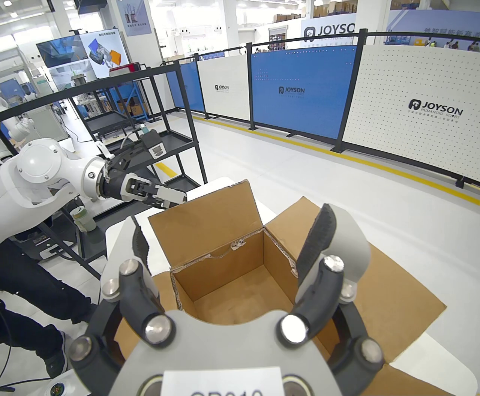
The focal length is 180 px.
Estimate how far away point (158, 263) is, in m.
0.581
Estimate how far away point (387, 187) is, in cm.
159.0
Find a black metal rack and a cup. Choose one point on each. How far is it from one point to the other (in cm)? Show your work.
Black metal rack: pixel (175, 143), depth ≈ 97.1 cm
Cup: pixel (83, 220), depth ≈ 89.1 cm
Gap in the image plane ≈ 58.5 cm
Depth gap = 97.1 - 89.1 = 8.0 cm
Total distance = √(gap in the image plane² + depth gap²) = √(58.5² + 8.0²) = 59.0 cm
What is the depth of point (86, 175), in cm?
32.0
